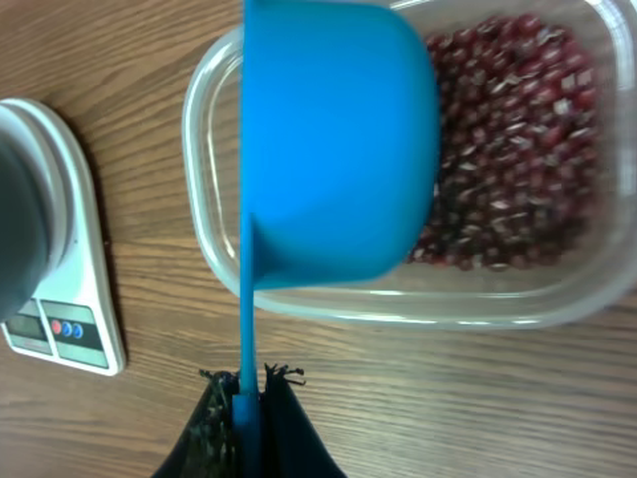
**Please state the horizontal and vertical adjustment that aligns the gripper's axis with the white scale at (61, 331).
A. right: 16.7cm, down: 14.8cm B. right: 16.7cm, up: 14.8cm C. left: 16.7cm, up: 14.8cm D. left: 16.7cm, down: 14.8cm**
D. left: 16.7cm, down: 14.8cm

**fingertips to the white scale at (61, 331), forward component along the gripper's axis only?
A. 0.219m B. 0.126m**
A. 0.219m

